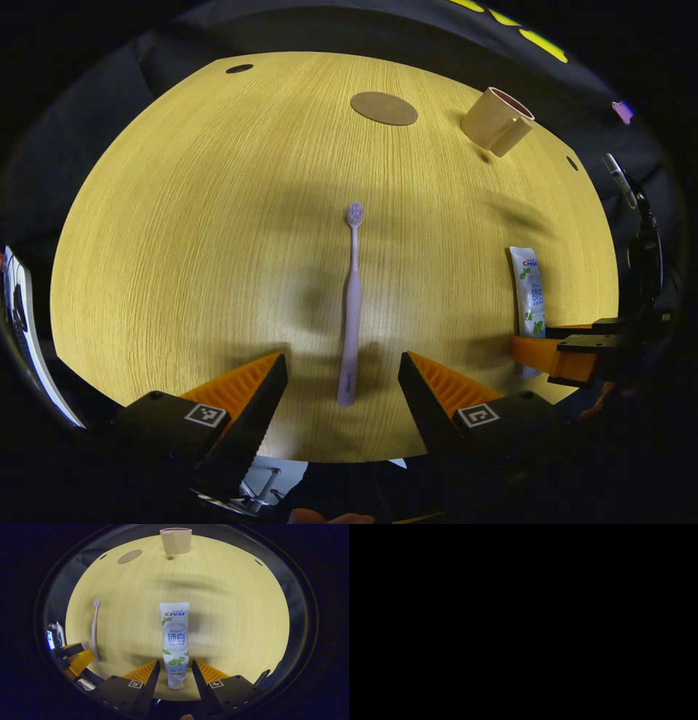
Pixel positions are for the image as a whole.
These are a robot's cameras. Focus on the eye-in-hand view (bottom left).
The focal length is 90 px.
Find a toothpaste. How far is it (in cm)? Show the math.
Pixel: (175, 643)
Edge pixels: (162, 645), (188, 645)
Span in the image = 188 − 162 = 26 px
Actual span ≈ 3.3 cm
Depth = focal length × actual span ÷ span in the image = 90 × 3.3 ÷ 26 = 11.4 cm
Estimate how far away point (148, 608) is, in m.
0.140
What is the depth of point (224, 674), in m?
0.082
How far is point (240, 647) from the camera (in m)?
0.133
